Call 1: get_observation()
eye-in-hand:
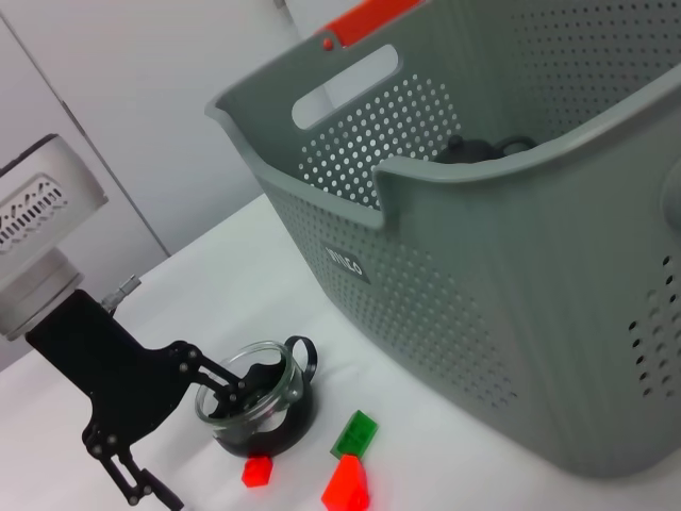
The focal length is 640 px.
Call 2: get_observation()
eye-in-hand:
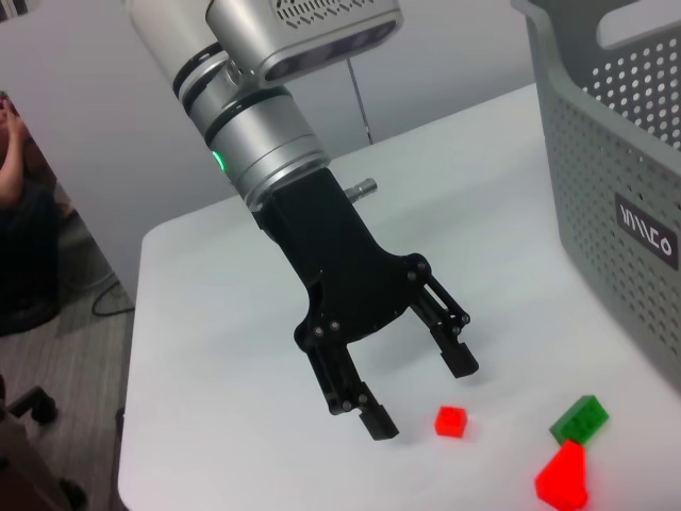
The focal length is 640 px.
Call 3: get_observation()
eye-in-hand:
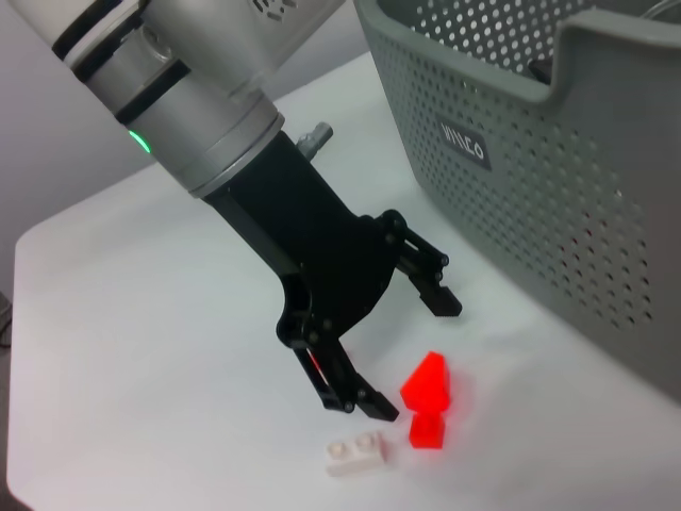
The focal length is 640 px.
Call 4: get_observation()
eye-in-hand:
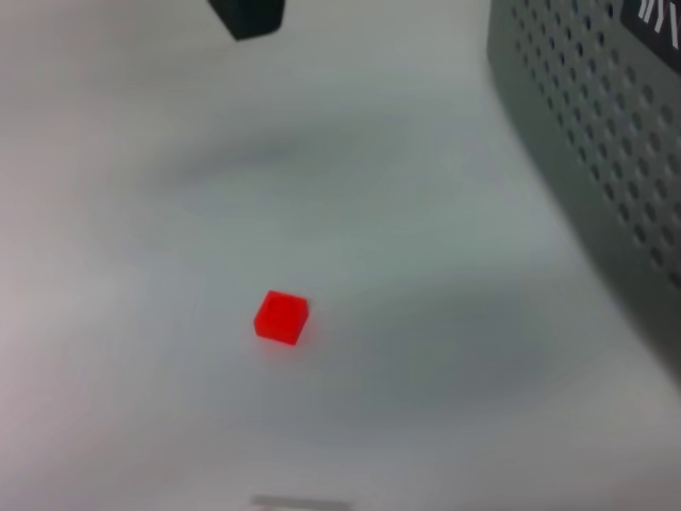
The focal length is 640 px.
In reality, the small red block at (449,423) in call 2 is 18 millimetres wide.
